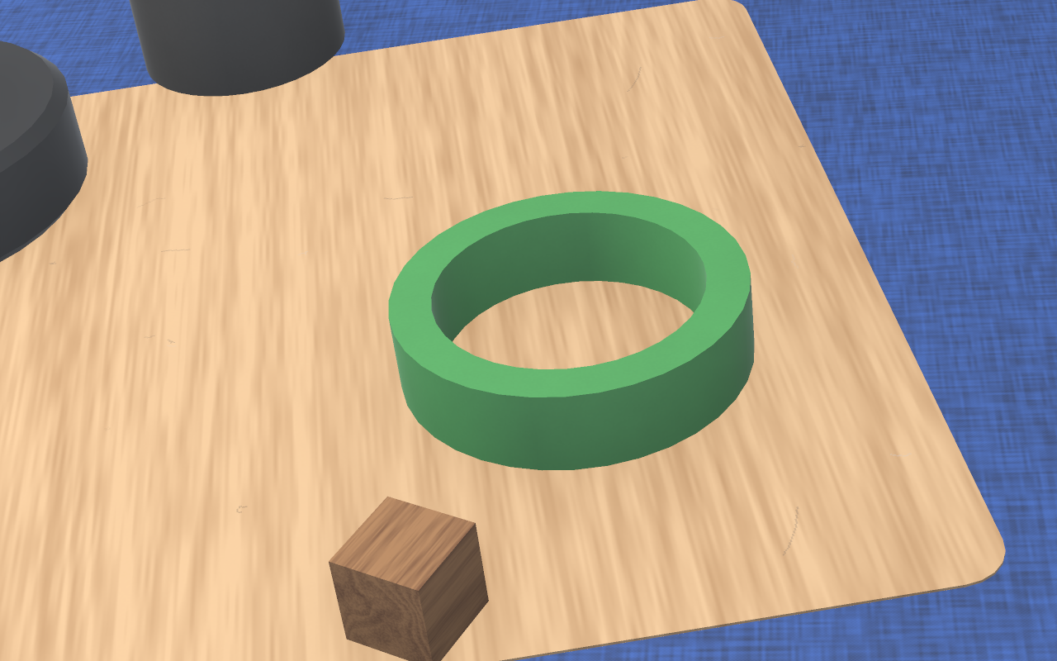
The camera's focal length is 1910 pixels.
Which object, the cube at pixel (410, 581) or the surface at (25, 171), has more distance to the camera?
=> The surface at (25, 171).
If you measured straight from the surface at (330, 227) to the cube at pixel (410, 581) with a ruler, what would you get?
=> 0.203 meters.
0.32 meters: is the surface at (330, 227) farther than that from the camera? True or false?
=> True.
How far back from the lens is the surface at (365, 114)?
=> 0.670 meters.
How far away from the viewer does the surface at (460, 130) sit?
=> 0.652 meters.
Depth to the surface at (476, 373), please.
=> 0.496 meters.
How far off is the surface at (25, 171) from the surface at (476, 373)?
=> 0.195 meters.
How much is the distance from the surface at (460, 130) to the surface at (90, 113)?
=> 0.143 meters.
